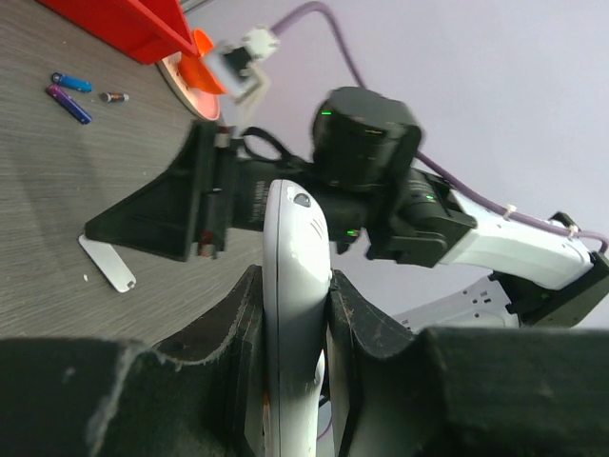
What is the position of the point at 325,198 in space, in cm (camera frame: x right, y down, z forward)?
(1.5, -2.4, 27.6)

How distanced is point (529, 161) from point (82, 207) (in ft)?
2.522

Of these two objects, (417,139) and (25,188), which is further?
(25,188)

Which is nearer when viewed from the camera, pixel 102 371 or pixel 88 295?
pixel 102 371

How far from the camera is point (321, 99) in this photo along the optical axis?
78.7cm

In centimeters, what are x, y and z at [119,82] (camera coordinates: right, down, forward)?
(-22.9, -18.2, 45.5)

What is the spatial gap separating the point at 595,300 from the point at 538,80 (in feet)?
1.645

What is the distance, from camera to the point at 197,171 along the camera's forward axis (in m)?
0.249

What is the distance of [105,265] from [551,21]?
0.849 metres

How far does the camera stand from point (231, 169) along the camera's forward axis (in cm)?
25.5

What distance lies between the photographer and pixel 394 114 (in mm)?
242

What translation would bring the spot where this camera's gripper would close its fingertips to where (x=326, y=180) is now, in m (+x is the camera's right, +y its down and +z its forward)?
(0.018, -0.053, 0.112)

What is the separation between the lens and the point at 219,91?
64.4cm

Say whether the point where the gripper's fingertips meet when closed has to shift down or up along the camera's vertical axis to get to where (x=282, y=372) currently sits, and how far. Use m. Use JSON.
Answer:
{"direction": "down", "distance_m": 0.024}

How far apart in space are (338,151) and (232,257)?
0.373 meters

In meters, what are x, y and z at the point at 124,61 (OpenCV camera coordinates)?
(-0.237, -0.221, 0.483)

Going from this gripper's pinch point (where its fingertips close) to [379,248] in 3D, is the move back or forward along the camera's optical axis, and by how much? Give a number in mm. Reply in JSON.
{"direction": "forward", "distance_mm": 143}

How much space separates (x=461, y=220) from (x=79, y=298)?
0.306 metres

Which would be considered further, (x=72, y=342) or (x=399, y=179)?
(x=399, y=179)

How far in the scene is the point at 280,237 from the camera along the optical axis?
104 mm

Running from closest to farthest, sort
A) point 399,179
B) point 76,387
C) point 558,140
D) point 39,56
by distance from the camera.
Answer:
point 76,387 < point 399,179 < point 39,56 < point 558,140

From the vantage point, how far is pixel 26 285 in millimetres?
249

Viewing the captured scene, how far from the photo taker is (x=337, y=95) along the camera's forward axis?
0.240 metres

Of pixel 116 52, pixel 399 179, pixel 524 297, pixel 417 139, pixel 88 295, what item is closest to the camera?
pixel 417 139

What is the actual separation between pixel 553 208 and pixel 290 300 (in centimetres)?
80.5

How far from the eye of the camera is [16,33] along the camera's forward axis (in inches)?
12.84

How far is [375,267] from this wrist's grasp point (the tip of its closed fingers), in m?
0.680
